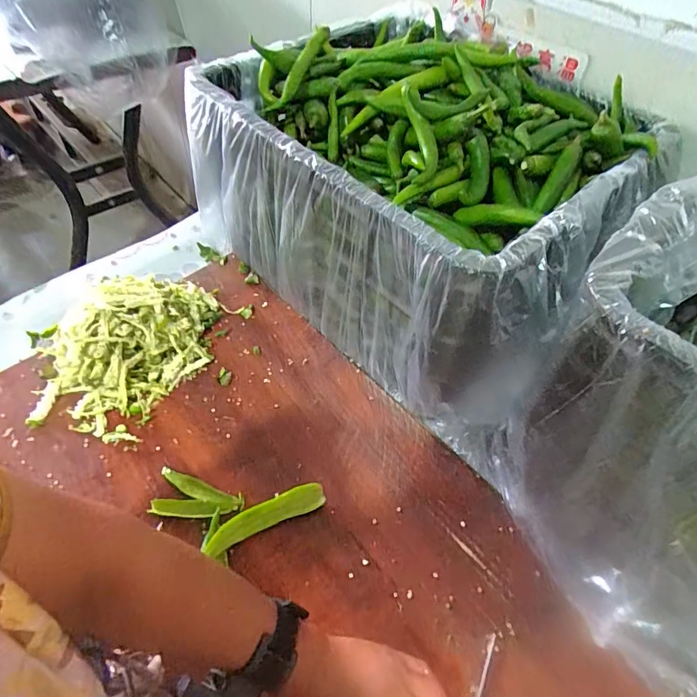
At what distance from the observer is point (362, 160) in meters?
0.550

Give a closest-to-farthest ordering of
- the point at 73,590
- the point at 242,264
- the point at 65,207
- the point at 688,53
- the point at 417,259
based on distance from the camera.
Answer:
the point at 73,590 < the point at 417,259 < the point at 688,53 < the point at 242,264 < the point at 65,207

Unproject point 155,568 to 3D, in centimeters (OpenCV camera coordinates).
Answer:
(-12.9, 14.6, 30.0)

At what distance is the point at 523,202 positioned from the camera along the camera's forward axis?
1.526 ft

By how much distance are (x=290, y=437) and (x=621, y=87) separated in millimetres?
560

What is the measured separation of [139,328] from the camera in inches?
22.08

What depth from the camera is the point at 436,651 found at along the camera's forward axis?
0.414 meters

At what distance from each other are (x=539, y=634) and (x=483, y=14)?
746 mm

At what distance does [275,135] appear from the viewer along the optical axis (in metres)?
0.439

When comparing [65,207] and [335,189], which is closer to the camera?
[335,189]

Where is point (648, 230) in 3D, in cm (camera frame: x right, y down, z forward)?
(23.4, -9.2, 34.5)

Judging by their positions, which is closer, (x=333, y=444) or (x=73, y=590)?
(x=73, y=590)

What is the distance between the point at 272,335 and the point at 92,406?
232 millimetres

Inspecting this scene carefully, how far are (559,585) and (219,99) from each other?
610mm

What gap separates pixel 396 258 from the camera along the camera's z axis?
41.7 centimetres

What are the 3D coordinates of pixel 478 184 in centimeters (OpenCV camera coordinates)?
(13.9, -17.5, 47.3)

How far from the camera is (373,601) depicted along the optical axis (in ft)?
1.435

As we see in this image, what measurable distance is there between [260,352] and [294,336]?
5.3 cm

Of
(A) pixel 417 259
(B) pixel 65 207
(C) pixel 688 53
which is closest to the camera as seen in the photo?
(A) pixel 417 259

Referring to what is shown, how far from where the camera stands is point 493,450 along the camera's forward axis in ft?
1.657

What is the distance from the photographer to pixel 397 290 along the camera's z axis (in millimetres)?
450

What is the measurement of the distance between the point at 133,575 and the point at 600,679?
40.9 centimetres

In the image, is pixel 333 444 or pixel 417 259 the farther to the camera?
pixel 333 444
